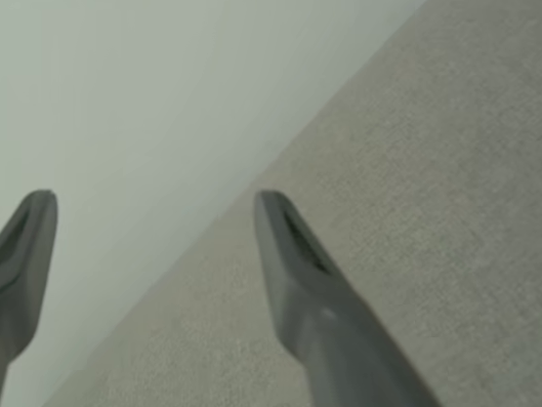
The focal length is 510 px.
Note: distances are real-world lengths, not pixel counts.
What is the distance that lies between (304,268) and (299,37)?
0.538m

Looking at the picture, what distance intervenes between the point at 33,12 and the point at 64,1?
40 mm

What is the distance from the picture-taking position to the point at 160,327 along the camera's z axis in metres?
0.463

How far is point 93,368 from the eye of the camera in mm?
554

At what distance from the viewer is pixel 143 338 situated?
0.479 meters

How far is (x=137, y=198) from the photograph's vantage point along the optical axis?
0.678 metres

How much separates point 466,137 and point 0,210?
2.007 feet

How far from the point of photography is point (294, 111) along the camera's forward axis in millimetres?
636

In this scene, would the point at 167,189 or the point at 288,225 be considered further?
the point at 167,189

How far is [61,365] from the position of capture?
850 millimetres

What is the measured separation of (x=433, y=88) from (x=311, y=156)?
0.353ft

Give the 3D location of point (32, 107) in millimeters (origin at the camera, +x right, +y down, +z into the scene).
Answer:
(-301, -124, 587)

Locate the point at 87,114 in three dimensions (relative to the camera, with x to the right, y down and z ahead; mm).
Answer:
(-231, -114, 601)

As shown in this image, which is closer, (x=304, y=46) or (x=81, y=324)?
(x=304, y=46)

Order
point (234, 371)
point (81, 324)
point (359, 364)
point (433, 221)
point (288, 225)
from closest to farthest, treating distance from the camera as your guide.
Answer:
point (359, 364)
point (288, 225)
point (433, 221)
point (234, 371)
point (81, 324)

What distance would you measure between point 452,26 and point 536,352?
23.3 cm

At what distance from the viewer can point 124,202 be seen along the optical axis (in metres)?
0.678

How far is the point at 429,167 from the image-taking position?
0.303 meters

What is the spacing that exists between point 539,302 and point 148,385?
30.6cm

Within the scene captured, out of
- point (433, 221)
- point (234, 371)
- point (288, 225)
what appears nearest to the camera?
point (288, 225)

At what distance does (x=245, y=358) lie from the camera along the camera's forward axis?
1.093 ft

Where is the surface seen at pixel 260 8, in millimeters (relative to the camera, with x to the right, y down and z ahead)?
(-11, -219, 562)
